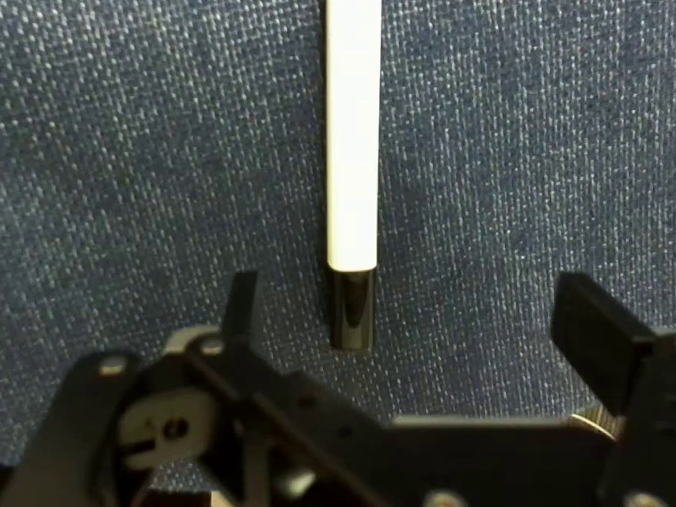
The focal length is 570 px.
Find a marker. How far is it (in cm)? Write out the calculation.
Pixel: (353, 122)
Edges: (325, 151), (379, 152)
Size in pixels = sqrt((379 - 325)**2 + (152 - 151)**2) = 54 px
Real size ~ 1.9 cm
Depth = focal length * real size / size in pixels = 570 * 1.9 / 54 = 20.1 cm
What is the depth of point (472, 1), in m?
0.195
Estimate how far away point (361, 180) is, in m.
0.201
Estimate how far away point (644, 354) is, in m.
0.123
